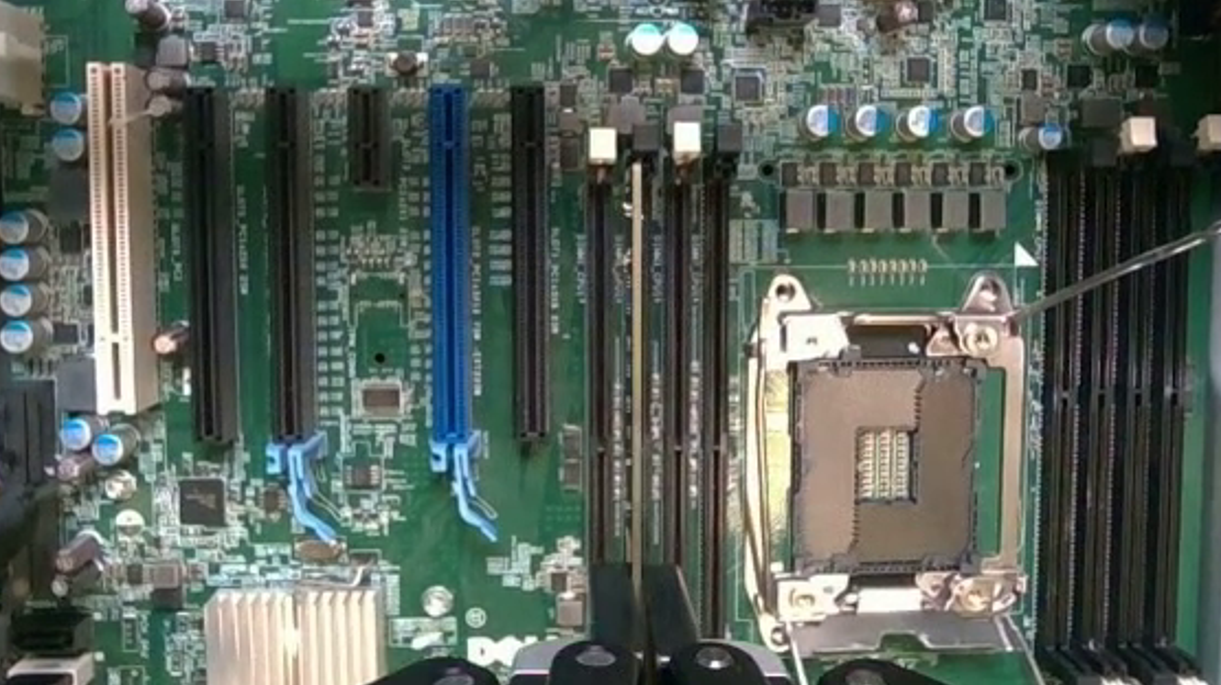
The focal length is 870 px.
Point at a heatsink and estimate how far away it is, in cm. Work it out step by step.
Position in the image: (288, 648)
Edges: (208, 666), (383, 659)
Size in pixels = sqrt((383 - 208)**2 + (666 - 659)**2) = 175 px
Real size ~ 4.5 cm
Distance from the camera = focal length * real size / size in pixels = 870 * 4.5 / 175 = 22.4 cm
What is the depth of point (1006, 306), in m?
0.23
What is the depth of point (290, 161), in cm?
22.1
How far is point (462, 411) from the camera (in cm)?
22.2
